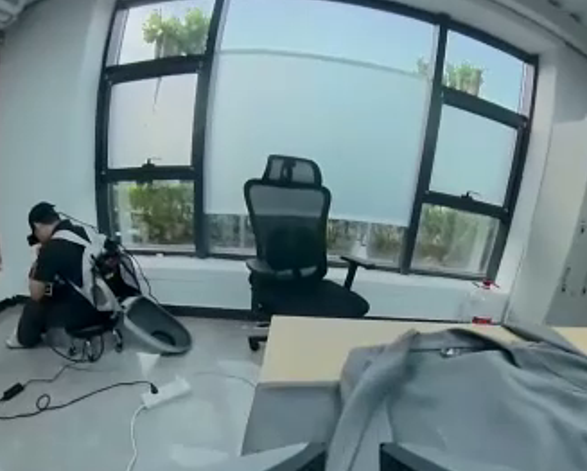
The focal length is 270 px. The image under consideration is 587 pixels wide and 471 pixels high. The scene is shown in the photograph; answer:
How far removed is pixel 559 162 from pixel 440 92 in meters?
1.018

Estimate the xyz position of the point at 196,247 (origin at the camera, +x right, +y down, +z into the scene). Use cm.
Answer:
(-75.5, 7.2, 213.8)

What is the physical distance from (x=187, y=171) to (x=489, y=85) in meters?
2.462

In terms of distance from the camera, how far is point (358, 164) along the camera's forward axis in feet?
6.670

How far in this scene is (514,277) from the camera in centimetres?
175.8

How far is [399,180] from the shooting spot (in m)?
2.022

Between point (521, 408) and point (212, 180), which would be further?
point (212, 180)

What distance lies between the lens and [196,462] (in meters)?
0.792

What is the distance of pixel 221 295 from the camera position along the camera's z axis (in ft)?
6.346

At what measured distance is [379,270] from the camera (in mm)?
2111

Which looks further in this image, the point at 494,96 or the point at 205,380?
the point at 494,96

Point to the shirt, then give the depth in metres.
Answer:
(525, 398), 0.197 metres

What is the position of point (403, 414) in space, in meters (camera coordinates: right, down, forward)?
(0.102, 0.169, 0.206)

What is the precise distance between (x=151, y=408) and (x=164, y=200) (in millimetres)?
1578

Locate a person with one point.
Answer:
[58,292]

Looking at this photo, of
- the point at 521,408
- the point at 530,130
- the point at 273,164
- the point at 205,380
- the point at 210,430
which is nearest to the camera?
the point at 521,408

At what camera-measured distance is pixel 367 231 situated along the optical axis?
211.4 cm

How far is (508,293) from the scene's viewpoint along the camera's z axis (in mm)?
1738

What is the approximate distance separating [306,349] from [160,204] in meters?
2.165
